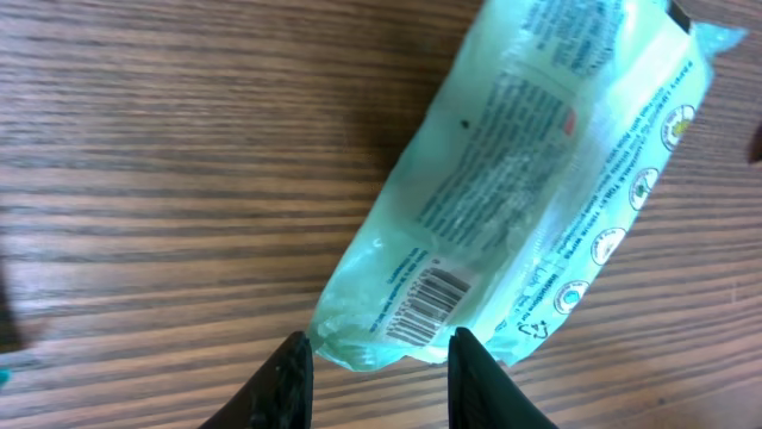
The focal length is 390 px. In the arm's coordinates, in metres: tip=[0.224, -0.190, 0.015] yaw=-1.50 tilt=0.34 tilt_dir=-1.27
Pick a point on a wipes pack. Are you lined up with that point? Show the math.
Wipes pack: pixel (524, 203)
Where the gripper would land: (367, 330)
Offset right in the image ≈ 0.039 m
Offset up in the image ≈ 0.034 m
Image right, in the arm's axes = (cos(yaw), sin(yaw)) = (cos(-1.50), sin(-1.50)) = (0.071, -0.997)
Image up, in the arm's axes = (-sin(yaw), cos(yaw)) = (0.997, 0.071)
Move = offset right × image right + offset up × image up = 0.039 × (0.071, -0.997) + 0.034 × (0.997, 0.071) = (0.037, -0.036) m
Goal = tip + move = (0.224, -0.190) + (0.037, -0.036) = (0.261, -0.226) m
Distance to move = √(0.037² + (-0.036)²) = 0.052 m
Lined up (within 0.02 m)? 0.052 ≥ 0.02, so no
